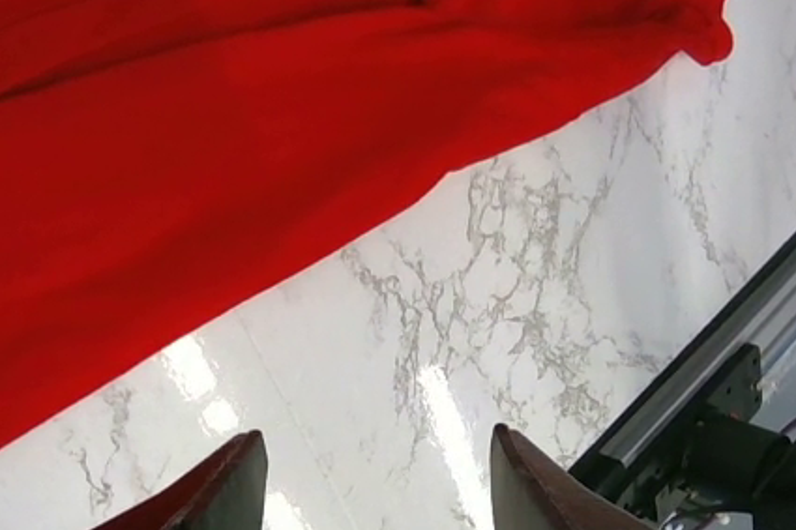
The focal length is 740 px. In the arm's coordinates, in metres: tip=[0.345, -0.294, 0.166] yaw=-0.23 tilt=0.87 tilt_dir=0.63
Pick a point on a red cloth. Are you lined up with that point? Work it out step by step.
Red cloth: pixel (73, 122)
Where the gripper would land, going straight down: (126, 317)
Error right in the picture ≈ -0.012 m
Error up in the picture ≈ 0.067 m
Picture right, in the arm's axes = (cos(yaw), sin(yaw)) = (cos(-0.23), sin(-0.23)) = (0.974, -0.228)
Picture up, in the arm's axes = (-sin(yaw), cos(yaw)) = (0.228, 0.974)
Move = error right × picture right + error up × picture up = -0.012 × (0.974, -0.228) + 0.067 × (0.228, 0.974) = (0.004, 0.068) m
Goal = tip + move = (0.345, -0.294) + (0.004, 0.068) = (0.349, -0.226) m
Length of the move = √(0.004² + 0.068²) = 0.068 m
Lined up (within 0.02 m)? 0.068 ≥ 0.02, so no
